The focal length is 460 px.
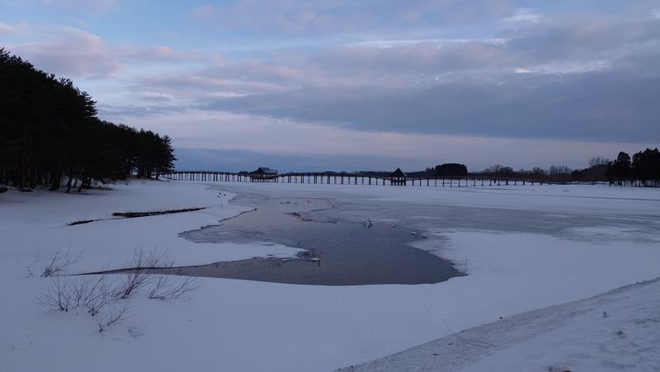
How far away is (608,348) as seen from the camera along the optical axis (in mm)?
4582

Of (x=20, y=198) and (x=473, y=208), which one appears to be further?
(x=473, y=208)

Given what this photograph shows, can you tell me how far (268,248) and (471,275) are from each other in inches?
260

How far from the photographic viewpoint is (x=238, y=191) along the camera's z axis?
57969 millimetres

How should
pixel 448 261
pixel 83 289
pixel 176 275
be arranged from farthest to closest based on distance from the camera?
pixel 448 261 → pixel 176 275 → pixel 83 289

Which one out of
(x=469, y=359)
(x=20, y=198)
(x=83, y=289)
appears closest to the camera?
(x=469, y=359)

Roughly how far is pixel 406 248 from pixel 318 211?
15.2 m

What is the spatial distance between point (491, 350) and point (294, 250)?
9.82 meters

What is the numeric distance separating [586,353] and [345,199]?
40.9 m

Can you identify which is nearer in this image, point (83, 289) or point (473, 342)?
point (473, 342)

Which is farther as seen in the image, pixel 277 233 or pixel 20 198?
pixel 20 198

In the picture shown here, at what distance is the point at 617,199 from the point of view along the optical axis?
4938 centimetres

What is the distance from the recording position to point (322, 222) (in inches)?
932

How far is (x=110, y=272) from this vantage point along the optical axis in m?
10.9

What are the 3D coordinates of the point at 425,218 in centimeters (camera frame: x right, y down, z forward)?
(532, 184, 2550)

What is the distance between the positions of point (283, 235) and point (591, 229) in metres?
13.6

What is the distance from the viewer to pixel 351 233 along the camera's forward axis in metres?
19.1

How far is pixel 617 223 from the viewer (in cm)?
2336

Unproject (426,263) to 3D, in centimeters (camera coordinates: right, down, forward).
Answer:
(280, 224, 1322)

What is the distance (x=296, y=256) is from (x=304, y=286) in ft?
13.6

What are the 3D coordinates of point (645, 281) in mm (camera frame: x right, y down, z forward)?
(6248, 1895, 9047)

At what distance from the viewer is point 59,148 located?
98.3 feet

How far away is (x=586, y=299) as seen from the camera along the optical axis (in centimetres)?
802
